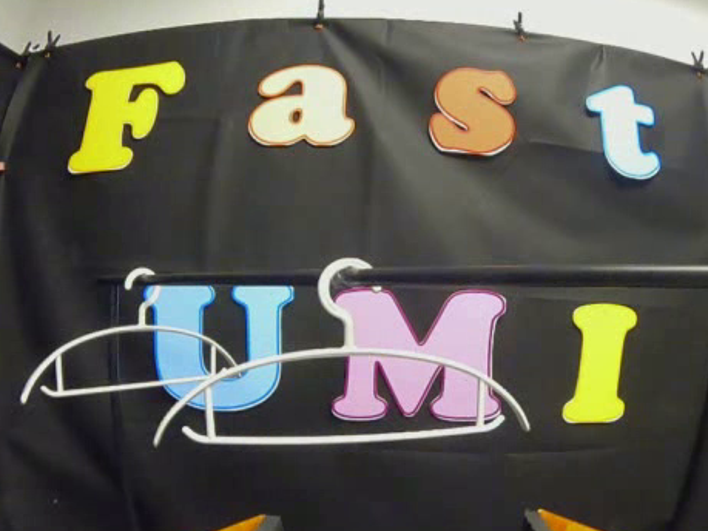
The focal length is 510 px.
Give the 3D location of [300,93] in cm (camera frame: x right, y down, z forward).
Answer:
(-12.8, -44.4, 105.7)

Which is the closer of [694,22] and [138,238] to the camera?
[138,238]

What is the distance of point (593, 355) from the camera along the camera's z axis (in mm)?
917

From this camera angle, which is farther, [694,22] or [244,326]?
[694,22]

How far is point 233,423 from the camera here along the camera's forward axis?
93.0 centimetres

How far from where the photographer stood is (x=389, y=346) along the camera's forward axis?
0.940 metres

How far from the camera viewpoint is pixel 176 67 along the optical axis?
103.4 centimetres

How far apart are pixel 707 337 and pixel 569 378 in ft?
1.265

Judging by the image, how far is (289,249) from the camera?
39.22 inches

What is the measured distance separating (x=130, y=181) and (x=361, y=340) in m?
0.636

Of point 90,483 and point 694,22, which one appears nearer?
point 90,483

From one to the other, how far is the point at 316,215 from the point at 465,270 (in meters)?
0.662

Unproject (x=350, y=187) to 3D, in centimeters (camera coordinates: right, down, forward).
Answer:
(-0.8, -18.5, 102.2)

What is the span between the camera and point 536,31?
1188mm

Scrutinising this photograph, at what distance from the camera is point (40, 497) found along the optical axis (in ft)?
2.900

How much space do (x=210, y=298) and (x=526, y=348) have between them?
656mm

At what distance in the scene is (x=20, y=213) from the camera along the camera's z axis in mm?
984

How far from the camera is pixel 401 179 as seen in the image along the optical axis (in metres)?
1.019

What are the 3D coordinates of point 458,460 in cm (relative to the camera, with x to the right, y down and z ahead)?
(20.5, 43.9, 89.4)

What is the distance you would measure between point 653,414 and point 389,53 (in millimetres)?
1123

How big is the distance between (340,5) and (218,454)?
1369 mm
